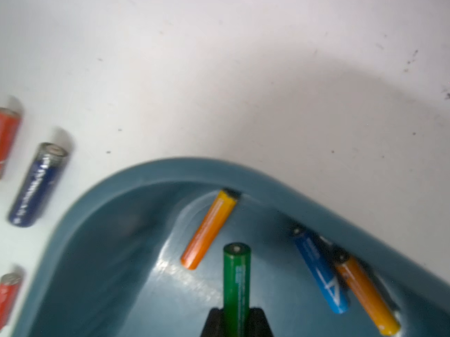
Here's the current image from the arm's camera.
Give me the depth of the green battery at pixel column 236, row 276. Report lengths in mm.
83 mm
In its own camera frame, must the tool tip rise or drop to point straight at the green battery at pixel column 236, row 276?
up
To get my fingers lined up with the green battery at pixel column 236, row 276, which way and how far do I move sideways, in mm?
2 mm to the right
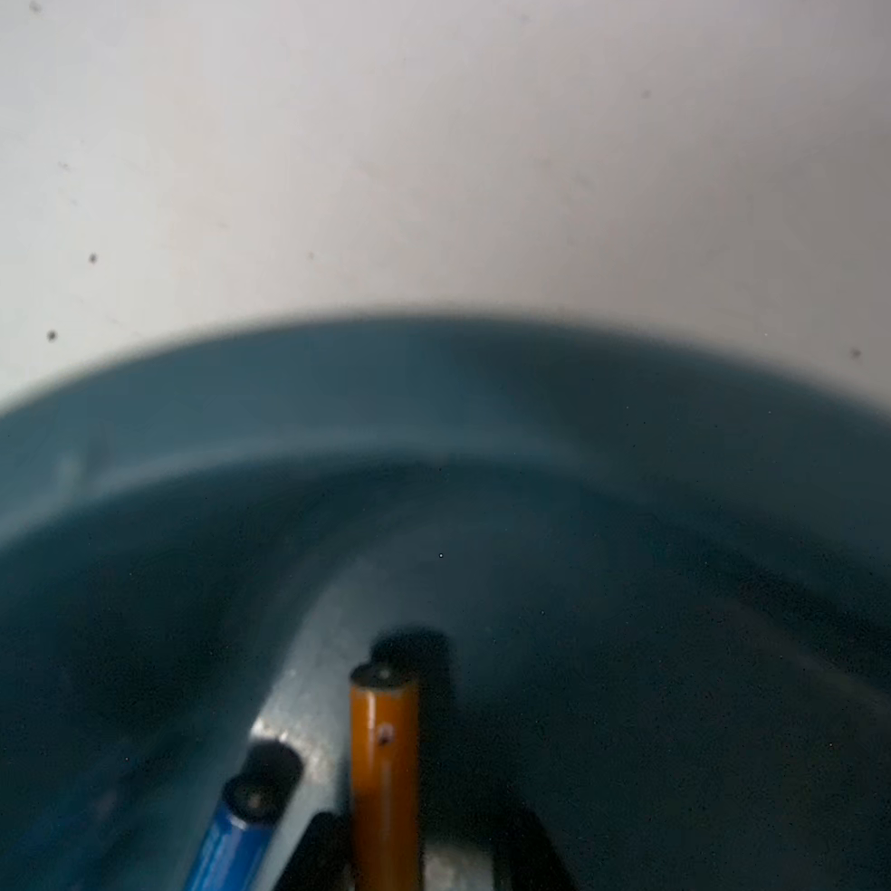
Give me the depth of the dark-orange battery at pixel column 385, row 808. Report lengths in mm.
85 mm
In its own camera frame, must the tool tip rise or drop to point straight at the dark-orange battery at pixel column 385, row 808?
up
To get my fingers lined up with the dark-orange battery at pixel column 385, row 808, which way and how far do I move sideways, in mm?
3 mm to the left
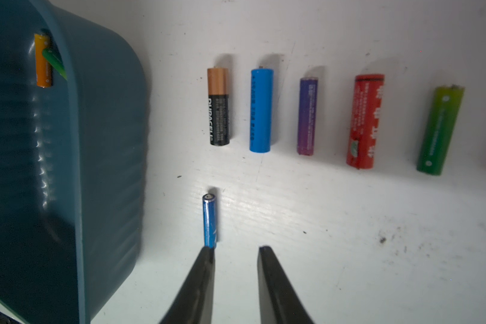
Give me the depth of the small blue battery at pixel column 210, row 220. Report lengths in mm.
159 mm
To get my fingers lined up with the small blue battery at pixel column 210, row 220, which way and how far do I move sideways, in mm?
17 mm to the left
